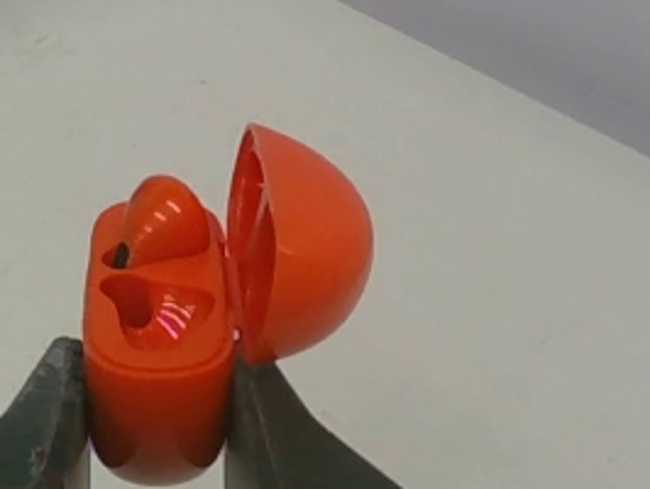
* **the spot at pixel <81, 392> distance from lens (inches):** 4.8
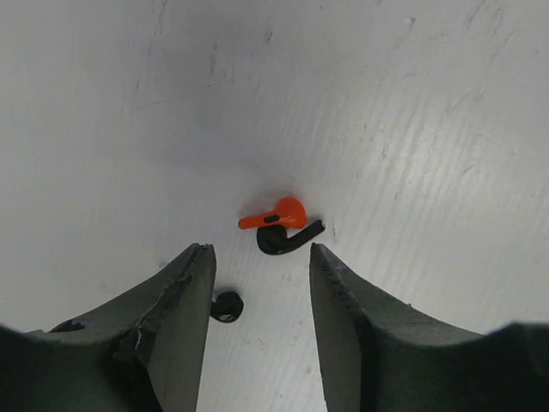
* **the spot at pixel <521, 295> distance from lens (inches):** 7.9
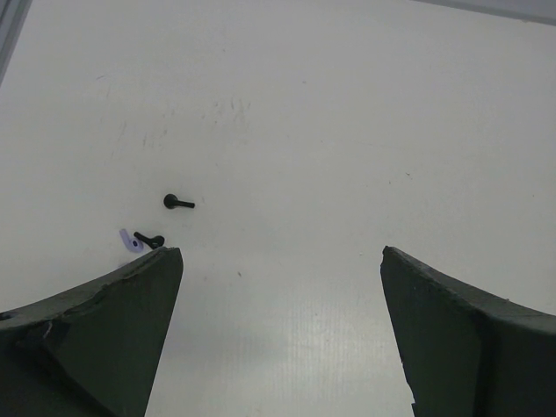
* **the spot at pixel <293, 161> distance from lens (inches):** 16.0
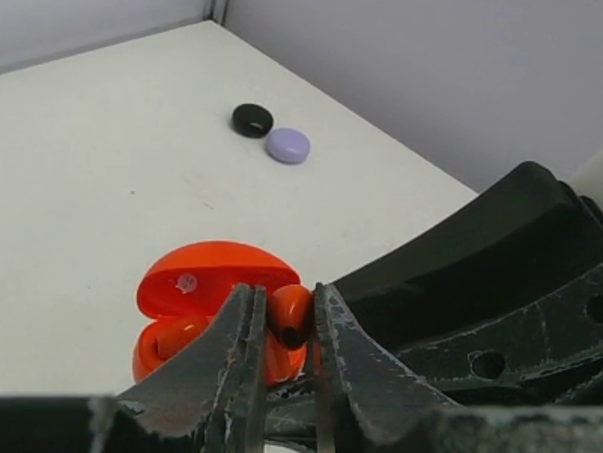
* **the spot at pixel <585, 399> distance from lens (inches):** 6.5
